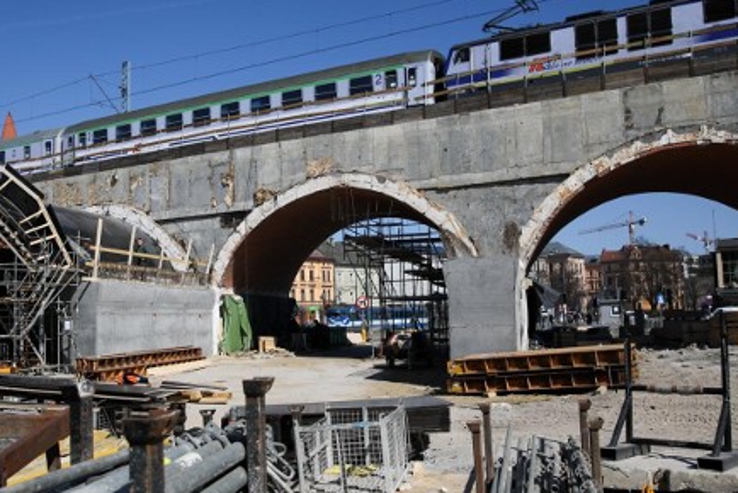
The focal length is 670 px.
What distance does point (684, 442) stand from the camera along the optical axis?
8572 mm

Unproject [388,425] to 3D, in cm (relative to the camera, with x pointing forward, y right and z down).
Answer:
(819, 23, 218)

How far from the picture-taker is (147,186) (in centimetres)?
2435

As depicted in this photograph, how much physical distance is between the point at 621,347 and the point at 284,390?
7.99 meters

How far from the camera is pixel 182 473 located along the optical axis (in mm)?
3421

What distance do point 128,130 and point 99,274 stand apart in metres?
12.5

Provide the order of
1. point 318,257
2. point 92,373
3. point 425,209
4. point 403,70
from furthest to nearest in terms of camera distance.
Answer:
point 318,257 → point 403,70 → point 425,209 → point 92,373

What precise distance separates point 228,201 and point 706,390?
57.5 feet

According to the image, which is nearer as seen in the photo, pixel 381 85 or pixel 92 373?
pixel 92 373

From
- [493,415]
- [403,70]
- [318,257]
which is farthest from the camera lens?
[318,257]

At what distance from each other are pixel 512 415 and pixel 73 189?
19.9m

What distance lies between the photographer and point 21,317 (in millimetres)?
17704

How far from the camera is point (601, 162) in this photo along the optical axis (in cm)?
1796

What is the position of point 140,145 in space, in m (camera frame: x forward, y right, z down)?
(26.88, -9.38, -4.15)

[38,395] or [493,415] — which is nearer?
[38,395]

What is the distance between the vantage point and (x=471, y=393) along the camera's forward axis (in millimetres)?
16287

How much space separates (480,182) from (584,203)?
381 cm

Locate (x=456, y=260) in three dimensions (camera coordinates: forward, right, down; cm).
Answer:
(1861, 237, 39)

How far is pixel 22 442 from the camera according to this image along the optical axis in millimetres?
4137

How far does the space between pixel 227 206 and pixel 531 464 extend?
18.0m

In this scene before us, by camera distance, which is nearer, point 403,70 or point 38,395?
point 38,395

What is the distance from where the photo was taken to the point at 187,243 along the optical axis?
23.5 metres

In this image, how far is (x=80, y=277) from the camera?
18319mm
